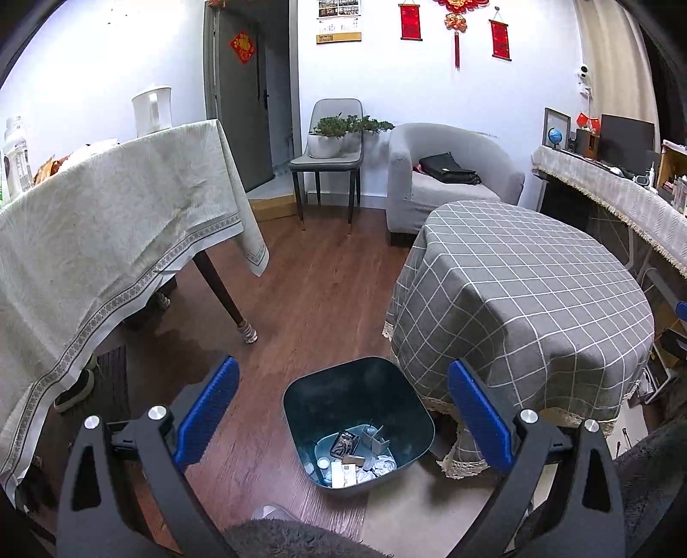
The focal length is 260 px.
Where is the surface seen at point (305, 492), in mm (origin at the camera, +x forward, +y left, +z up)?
(490, 86, -505)

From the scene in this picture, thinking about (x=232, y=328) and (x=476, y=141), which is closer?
(x=232, y=328)

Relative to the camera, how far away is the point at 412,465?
0.533 metres

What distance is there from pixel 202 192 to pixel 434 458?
84.4 centimetres

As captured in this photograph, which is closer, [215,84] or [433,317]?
[433,317]

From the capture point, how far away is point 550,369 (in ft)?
0.675

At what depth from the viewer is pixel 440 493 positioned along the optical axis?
0.459 meters

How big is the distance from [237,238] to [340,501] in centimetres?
71.7

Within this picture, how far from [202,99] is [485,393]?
8.282 ft

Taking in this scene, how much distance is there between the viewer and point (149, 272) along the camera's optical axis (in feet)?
1.278

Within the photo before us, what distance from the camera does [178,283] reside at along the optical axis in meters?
1.205

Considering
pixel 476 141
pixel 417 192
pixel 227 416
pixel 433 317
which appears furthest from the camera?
pixel 476 141

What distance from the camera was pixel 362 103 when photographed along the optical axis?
4.891 feet

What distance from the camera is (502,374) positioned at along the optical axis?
24.0 cm

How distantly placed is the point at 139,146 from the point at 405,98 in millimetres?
1678

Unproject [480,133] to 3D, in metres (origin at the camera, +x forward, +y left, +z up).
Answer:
(1.403, -0.951, 1.030)

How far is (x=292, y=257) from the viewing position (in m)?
1.361
